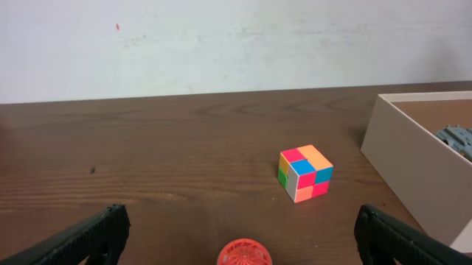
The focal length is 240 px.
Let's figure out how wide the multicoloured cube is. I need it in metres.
0.073 metres
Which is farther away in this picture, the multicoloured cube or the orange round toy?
the multicoloured cube
